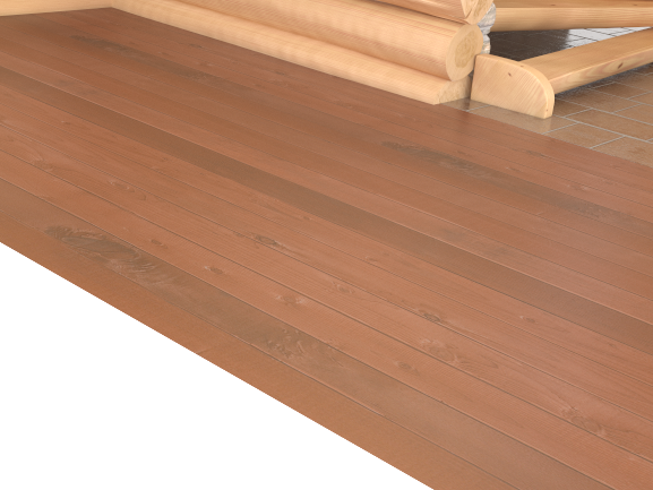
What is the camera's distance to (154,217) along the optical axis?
3947 mm

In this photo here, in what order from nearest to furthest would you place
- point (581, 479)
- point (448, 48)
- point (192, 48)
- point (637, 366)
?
point (581, 479)
point (637, 366)
point (448, 48)
point (192, 48)

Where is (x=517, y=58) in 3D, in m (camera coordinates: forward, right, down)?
(7.35, 1.40, -1.36)

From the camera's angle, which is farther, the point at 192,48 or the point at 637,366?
the point at 192,48

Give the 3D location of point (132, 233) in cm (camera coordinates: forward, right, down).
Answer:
(379, -72, -4)

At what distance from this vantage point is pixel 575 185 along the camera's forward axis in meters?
4.75

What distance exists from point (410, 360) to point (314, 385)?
35cm

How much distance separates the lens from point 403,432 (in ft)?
8.79

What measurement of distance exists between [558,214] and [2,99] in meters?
2.88

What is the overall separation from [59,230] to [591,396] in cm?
202

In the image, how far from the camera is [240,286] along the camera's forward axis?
344cm

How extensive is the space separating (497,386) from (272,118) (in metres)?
2.76

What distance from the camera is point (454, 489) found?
246 centimetres

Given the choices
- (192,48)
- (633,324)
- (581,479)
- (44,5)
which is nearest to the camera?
(581,479)

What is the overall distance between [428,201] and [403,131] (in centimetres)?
105

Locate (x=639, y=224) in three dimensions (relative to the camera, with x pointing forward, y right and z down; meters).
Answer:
(4.32, 1.37, -0.09)

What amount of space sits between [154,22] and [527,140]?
10.6 ft

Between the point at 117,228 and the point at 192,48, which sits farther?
the point at 192,48

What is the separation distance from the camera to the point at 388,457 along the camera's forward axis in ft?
8.42

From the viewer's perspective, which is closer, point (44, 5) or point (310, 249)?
point (310, 249)

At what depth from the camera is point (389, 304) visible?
3.40m

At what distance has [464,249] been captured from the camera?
390 centimetres

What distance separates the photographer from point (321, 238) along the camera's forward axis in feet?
12.8
